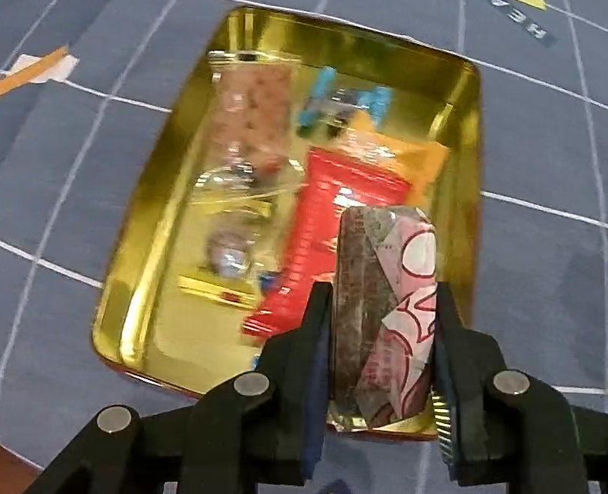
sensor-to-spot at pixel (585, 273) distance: 0.275 meters
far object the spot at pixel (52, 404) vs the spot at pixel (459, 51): the spot at pixel (459, 51)
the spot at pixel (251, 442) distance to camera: 0.071 meters
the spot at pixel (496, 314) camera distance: 0.263 meters
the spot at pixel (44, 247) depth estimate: 0.258 meters
